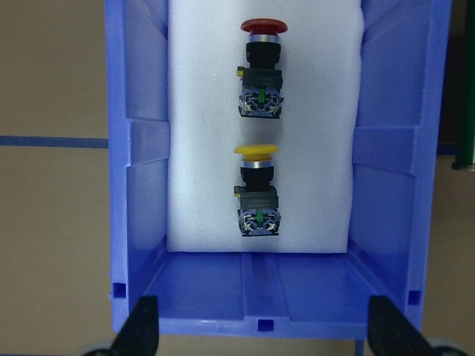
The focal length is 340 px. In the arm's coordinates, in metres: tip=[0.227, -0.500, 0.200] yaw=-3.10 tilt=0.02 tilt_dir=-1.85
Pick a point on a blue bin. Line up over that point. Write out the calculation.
Blue bin: at (238, 294)
Where the gripper would land: (254, 231)
Gap right in the picture ≈ -0.014 m
Gap up in the picture ≈ -0.037 m
Picture right, in the arm's axes = (cos(yaw), sin(yaw)) = (cos(-3.10), sin(-3.10)) = (-0.999, -0.042)
Picture up, in the arm's axes = (-sin(yaw), cos(yaw)) = (0.042, -0.999)
Move = gap right × picture right + gap up × picture up = -0.014 × (-0.999, -0.042) + (-0.037) × (0.042, -0.999) = (0.012, 0.038) m
Goal = tip + move = (0.227, -0.500) + (0.012, 0.038) = (0.239, -0.462) m
Length of the move = √(0.012² + 0.038²) = 0.040 m
Lined up before moving (within 0.02 m)? 0.040 ≥ 0.02, so no
